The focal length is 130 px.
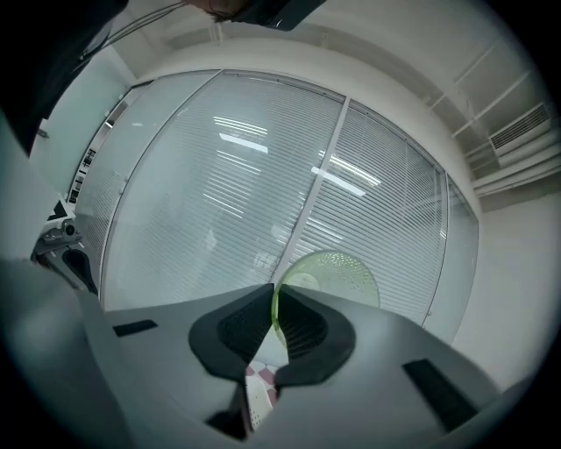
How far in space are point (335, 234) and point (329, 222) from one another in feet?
0.208

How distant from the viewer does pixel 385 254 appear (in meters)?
0.573

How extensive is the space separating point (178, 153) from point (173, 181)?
177 mm

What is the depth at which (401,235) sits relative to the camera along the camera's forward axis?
585 mm

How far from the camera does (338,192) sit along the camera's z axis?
603 millimetres

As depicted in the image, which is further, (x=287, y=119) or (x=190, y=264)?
(x=287, y=119)

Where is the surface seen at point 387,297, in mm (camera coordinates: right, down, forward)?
(589, 411, 545)

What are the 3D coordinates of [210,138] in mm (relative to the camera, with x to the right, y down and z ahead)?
(-391, -478, 629)

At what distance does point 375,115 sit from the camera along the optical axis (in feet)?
2.190

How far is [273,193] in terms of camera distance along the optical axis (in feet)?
1.953

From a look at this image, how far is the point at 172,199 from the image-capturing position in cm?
58.5

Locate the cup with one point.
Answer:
(339, 275)

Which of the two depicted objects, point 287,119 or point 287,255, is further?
point 287,119

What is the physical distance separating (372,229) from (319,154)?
46.6 cm

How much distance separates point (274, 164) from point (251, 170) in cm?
11.8

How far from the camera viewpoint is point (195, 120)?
647 mm

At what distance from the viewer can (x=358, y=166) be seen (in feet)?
2.051
